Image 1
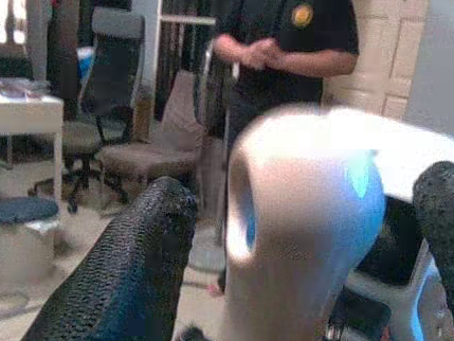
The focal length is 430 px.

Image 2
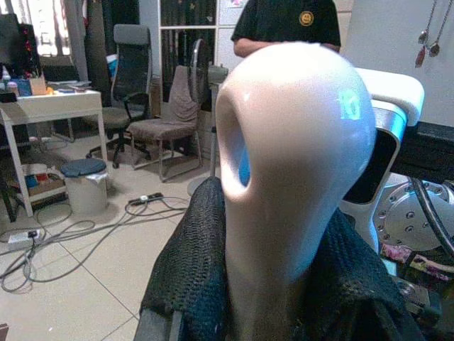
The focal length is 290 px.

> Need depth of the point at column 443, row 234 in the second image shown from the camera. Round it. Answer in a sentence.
The point at column 443, row 234 in the second image shown is at a depth of 8 inches.
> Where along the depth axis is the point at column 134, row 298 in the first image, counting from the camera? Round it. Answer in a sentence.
From the lens, the point at column 134, row 298 in the first image is about 3 inches away.
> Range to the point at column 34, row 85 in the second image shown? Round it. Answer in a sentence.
The estimated depth of the point at column 34, row 85 in the second image shown from the camera is 59 inches.
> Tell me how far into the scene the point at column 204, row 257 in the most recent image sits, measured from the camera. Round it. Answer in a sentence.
The camera depth at the point at column 204, row 257 in the most recent image is 2 inches.
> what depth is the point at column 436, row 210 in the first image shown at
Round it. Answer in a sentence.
The z-distance from the camera to the point at column 436, row 210 in the first image shown is 3 inches.
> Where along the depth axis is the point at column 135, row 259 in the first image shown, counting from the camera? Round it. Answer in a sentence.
Measured from the camera, the point at column 135, row 259 in the first image shown is 3 inches away.
